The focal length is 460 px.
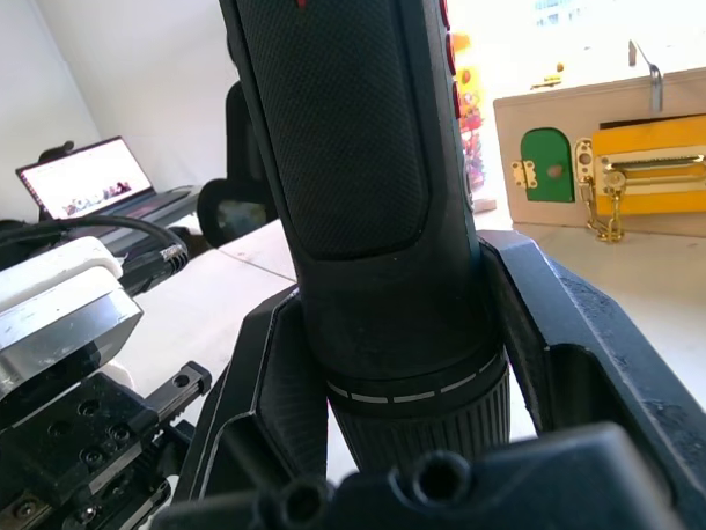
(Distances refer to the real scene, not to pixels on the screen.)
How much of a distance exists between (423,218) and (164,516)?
0.052m

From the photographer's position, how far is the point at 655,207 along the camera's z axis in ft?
1.223

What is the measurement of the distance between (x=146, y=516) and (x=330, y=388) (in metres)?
0.144

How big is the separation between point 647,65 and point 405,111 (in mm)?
395

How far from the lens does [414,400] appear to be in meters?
0.078

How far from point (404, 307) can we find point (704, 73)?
1.219 feet

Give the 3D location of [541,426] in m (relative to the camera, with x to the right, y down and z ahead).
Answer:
(0.026, 0.023, 0.063)

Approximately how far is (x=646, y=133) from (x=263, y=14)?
1.265ft

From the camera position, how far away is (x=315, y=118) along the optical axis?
0.065m

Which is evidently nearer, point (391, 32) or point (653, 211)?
point (391, 32)

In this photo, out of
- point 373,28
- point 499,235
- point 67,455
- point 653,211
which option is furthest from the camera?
point 653,211

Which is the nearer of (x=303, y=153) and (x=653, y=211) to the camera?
(x=303, y=153)

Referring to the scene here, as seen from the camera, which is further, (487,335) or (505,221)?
(505,221)

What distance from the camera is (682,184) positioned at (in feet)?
1.159

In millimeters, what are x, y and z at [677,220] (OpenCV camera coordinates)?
(271, -37, 372)

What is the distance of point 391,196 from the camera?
0.067m

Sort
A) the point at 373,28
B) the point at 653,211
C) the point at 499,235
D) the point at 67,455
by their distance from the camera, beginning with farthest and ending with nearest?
1. the point at 653,211
2. the point at 67,455
3. the point at 499,235
4. the point at 373,28

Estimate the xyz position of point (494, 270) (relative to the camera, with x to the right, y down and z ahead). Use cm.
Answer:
(2.4, 0.1, 7.5)

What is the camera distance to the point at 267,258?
60.2cm

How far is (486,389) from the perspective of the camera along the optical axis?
0.265ft

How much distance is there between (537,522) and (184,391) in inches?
7.04

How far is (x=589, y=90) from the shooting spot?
1.227 feet

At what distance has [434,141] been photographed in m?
0.066
